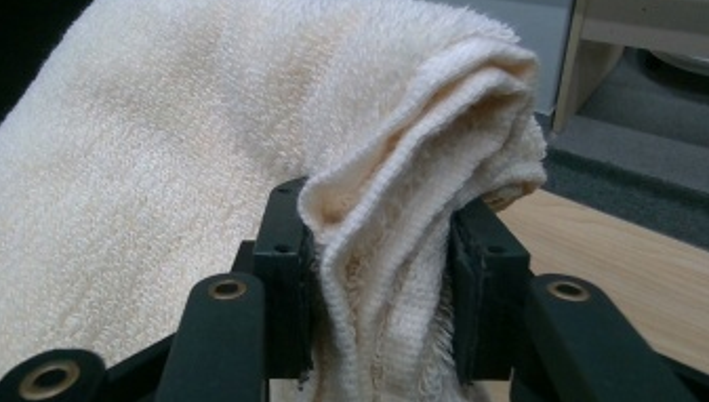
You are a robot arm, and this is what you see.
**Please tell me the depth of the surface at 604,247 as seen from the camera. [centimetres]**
42

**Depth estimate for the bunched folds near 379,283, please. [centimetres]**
8

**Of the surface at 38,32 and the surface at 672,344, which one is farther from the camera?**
surface at 38,32

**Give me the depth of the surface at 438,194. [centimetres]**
8

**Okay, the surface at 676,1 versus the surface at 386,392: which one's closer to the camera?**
surface at 386,392

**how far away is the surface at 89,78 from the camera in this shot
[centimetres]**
10

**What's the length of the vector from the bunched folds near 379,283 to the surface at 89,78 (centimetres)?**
8

